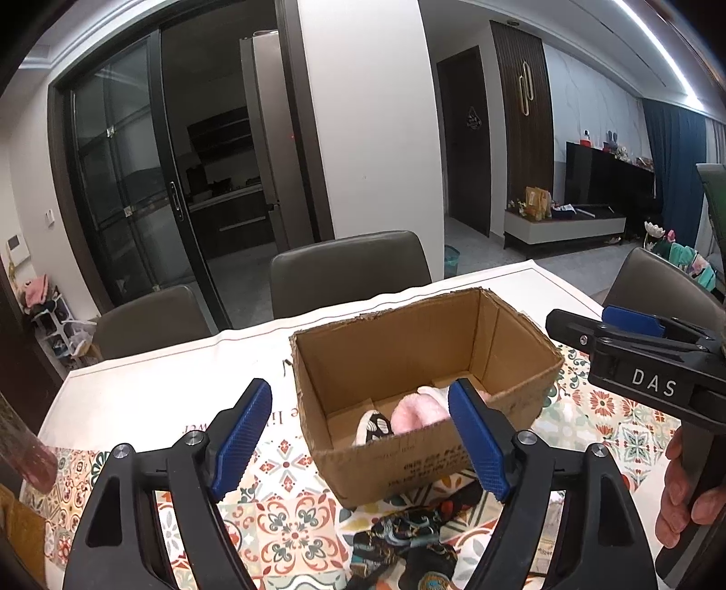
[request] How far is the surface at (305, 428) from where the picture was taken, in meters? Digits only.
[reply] 0.187
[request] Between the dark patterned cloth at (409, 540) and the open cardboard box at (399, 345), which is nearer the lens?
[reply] dark patterned cloth
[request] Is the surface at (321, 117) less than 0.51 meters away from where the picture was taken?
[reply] no
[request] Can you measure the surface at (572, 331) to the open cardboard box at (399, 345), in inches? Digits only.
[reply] 8.7
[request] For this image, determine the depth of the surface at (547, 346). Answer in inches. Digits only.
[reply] 8.7
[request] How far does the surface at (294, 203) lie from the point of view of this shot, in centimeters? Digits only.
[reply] 137.9
